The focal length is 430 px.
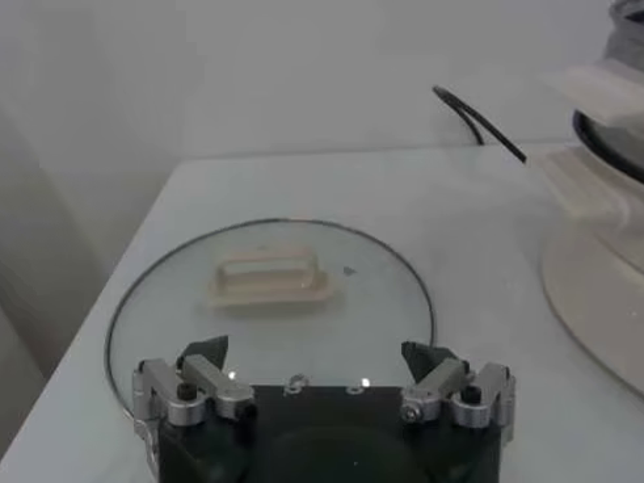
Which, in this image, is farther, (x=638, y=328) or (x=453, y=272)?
(x=453, y=272)

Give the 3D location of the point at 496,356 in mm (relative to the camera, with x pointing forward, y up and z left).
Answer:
(345, -90, -136)

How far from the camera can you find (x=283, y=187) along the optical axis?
1.857 ft

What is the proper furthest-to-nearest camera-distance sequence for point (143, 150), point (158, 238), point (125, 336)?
point (143, 150) > point (158, 238) > point (125, 336)

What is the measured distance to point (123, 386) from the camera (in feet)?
1.060

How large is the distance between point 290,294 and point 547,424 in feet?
0.665

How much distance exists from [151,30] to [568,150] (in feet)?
1.639

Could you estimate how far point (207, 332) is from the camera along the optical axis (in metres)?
0.362

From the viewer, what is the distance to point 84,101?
58.8 cm

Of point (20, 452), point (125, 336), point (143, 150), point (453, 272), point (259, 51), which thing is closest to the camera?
point (20, 452)

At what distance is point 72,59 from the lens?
0.556m

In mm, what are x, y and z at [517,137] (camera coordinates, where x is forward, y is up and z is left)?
(655, 154, -288)

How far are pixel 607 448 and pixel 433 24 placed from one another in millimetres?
489

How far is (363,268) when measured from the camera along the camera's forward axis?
423 millimetres

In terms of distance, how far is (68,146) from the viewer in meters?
0.623

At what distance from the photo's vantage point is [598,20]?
0.561 meters

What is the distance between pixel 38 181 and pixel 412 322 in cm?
61.9

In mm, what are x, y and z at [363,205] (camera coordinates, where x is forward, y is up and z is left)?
(523, 43, -49)

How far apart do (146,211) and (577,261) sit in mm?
602

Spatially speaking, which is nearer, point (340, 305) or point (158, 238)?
point (340, 305)

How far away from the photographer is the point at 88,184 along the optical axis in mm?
660

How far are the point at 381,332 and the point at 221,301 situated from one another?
13.4cm
